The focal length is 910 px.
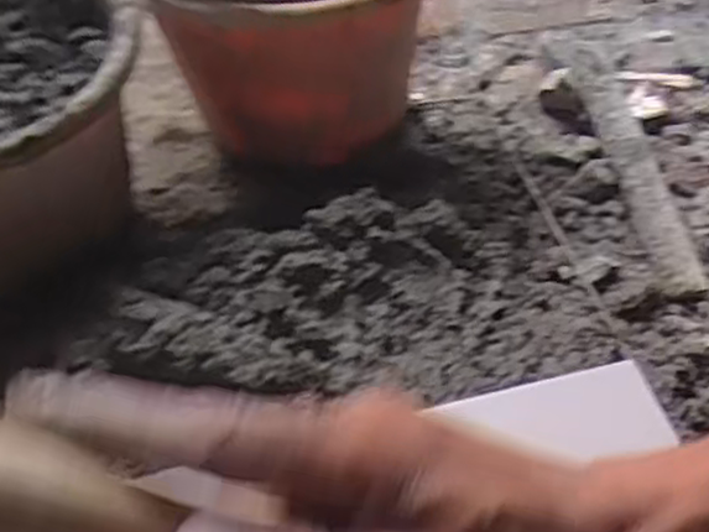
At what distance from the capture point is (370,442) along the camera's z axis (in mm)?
227

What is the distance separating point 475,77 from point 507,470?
0.819m

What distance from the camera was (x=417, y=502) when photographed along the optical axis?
0.218m

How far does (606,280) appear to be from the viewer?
0.708 meters

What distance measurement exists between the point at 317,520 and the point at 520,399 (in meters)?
0.394

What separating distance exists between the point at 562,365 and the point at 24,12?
17.91 inches

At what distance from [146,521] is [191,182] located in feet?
2.061

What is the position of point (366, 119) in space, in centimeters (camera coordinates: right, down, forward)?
(1.1, -12.5, 78.3)

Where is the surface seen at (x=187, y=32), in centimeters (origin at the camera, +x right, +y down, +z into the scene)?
(-12.8, -18.1, 72.7)

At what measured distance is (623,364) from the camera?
1.996 feet

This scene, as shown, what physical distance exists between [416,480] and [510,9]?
85.0 cm

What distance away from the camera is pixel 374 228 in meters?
0.654

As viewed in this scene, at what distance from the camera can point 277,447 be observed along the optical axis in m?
0.225

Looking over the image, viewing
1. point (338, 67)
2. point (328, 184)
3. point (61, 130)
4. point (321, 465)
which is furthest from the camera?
point (328, 184)

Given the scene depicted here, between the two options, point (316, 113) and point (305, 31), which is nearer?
point (305, 31)

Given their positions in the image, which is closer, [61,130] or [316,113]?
[61,130]

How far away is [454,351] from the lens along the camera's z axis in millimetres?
622

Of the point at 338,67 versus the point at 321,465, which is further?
the point at 338,67

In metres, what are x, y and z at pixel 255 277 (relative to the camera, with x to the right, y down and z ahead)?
(-0.068, 0.008, 0.643)

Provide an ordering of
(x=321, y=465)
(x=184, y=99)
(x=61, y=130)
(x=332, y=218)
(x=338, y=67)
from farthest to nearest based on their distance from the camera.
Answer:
1. (x=184, y=99)
2. (x=338, y=67)
3. (x=332, y=218)
4. (x=61, y=130)
5. (x=321, y=465)

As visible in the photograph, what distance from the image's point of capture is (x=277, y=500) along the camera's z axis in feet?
0.717

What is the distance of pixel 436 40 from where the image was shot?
944 millimetres

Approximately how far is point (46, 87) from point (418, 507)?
524 mm
